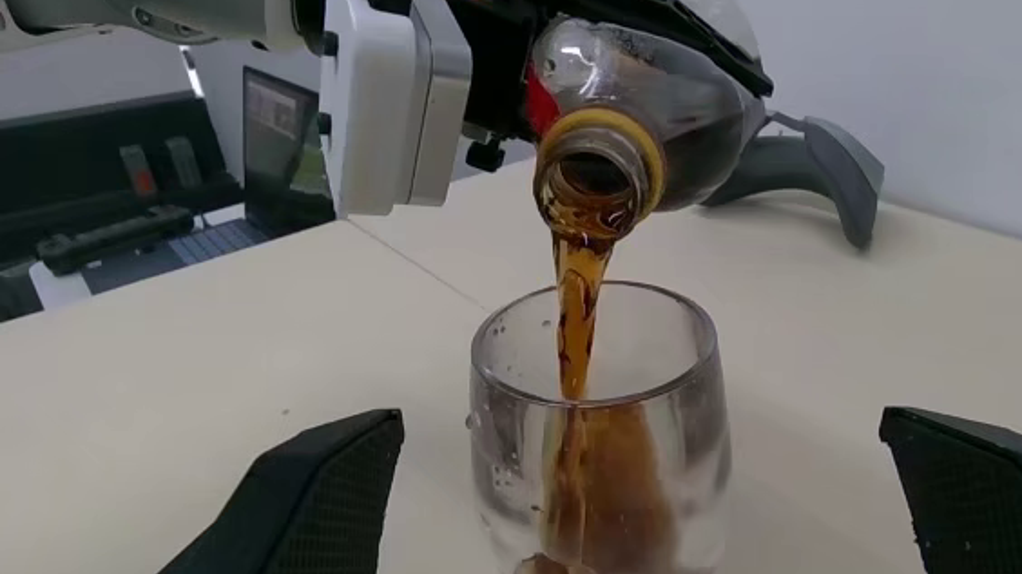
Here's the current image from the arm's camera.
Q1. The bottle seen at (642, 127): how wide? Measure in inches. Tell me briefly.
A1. The breadth of the bottle seen at (642, 127) is about 2.3 in.

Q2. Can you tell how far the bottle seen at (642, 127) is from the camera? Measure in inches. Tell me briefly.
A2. Looking through the camera, the bottle seen at (642, 127) is about 6.5 in away.

